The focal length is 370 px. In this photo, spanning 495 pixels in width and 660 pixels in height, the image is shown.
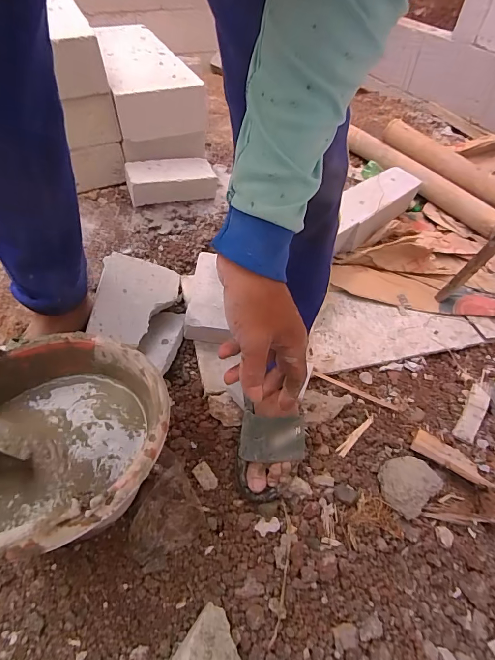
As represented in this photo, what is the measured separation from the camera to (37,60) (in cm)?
40.0

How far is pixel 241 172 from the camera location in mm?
285

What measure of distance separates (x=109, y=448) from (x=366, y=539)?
39.7 centimetres

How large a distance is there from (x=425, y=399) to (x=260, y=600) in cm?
46.8

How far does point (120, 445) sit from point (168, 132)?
69.3 centimetres

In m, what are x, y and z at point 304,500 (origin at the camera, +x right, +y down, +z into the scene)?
(0.090, 0.269, 0.589)

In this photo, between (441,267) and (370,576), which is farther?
(441,267)

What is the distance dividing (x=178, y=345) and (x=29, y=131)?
0.407 metres

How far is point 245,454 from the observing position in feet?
1.940

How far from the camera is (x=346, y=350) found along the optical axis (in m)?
0.783

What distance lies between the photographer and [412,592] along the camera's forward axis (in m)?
0.526

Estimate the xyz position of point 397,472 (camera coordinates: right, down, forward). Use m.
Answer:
(0.241, 0.229, 0.596)

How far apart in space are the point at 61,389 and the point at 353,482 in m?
0.482

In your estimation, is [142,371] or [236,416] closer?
[142,371]

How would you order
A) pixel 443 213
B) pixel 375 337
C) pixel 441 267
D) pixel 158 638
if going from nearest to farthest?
pixel 158 638 < pixel 375 337 < pixel 441 267 < pixel 443 213

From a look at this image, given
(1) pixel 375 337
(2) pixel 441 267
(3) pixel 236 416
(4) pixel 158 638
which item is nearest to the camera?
(4) pixel 158 638

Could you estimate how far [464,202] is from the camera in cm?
103.3

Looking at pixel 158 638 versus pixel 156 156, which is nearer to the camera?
pixel 158 638

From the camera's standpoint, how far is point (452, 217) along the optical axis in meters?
1.042

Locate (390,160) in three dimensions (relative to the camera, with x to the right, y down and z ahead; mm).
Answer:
(450, -536, 1168)

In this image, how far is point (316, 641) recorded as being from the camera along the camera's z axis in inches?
18.73

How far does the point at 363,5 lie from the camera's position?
0.759 feet

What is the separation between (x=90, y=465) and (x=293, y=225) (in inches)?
15.97
